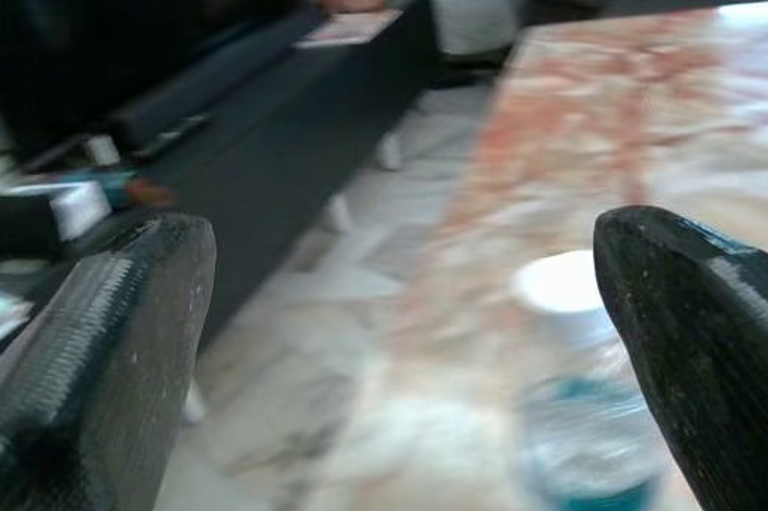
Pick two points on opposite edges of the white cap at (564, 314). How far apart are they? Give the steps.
Actual size ≈ 3.0 cm
Opposite edges: (547, 258), (574, 346)
Size in pixels = √((574 - 547)² + (346 - 258)²) = 92 px
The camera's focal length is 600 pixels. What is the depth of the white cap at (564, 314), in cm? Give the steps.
Depth = focal length × actual size / size in pixels = 600 × 3.0 / 92 = 19.6 cm
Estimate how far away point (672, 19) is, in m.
0.78
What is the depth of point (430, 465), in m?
0.30
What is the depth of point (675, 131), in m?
0.53
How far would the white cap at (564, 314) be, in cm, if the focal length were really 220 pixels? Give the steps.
Depth = focal length × actual size / size in pixels = 220 × 3.0 / 92 = 7.2 cm
